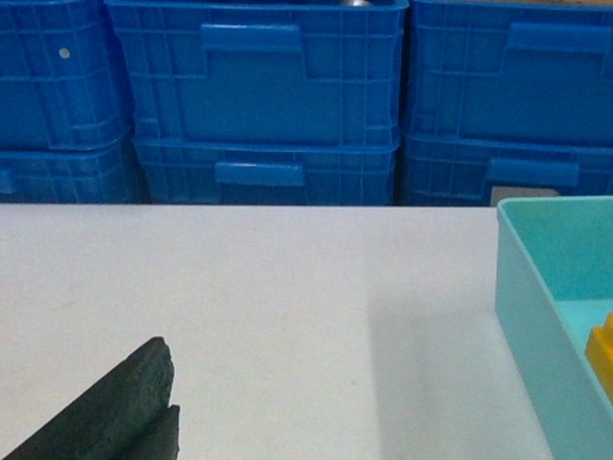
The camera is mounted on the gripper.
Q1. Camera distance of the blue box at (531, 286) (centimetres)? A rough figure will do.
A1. 37 cm.

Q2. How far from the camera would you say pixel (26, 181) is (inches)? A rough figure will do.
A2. 27 in.

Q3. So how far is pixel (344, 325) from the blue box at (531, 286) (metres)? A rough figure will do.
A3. 0.17 m.

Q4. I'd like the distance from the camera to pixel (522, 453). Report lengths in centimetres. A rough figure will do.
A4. 36 cm.

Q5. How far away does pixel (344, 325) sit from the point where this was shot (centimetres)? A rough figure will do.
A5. 48 cm.

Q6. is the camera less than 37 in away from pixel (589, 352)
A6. Yes.

